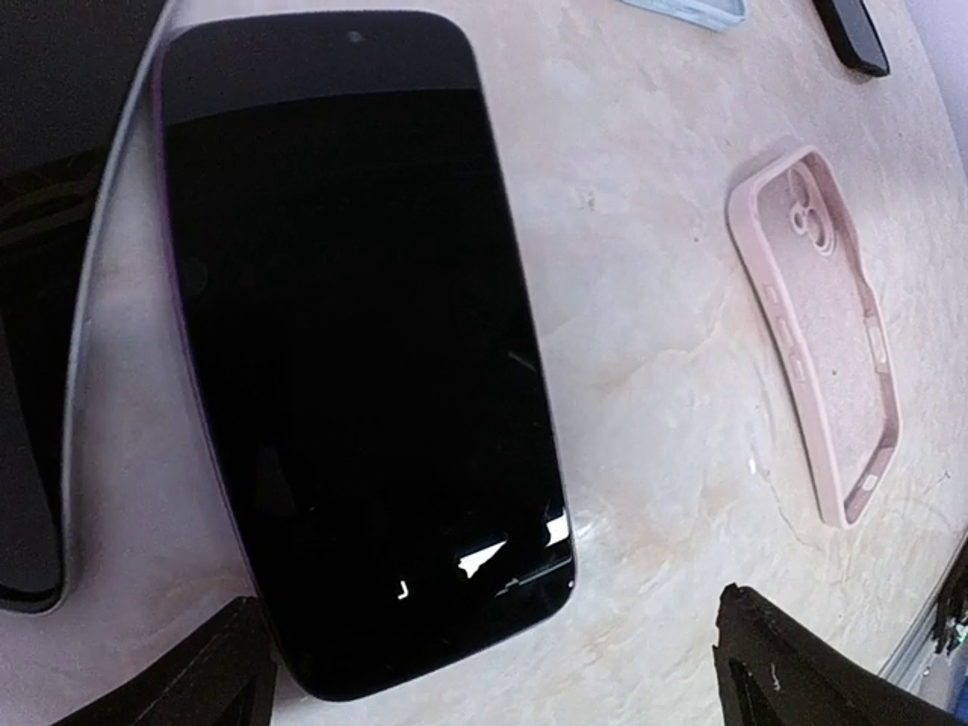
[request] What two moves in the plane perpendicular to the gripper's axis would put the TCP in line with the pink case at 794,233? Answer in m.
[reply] 0.119 m to the right, 0.053 m up
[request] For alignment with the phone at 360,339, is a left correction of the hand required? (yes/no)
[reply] yes
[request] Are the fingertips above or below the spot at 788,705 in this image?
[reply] above
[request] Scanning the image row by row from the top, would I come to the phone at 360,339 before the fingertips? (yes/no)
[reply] yes
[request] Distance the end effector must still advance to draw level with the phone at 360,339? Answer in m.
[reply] ~0.029 m
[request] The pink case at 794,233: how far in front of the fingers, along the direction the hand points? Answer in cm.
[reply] ~12.1 cm
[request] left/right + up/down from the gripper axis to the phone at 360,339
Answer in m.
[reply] 0.025 m to the left, 0.047 m up
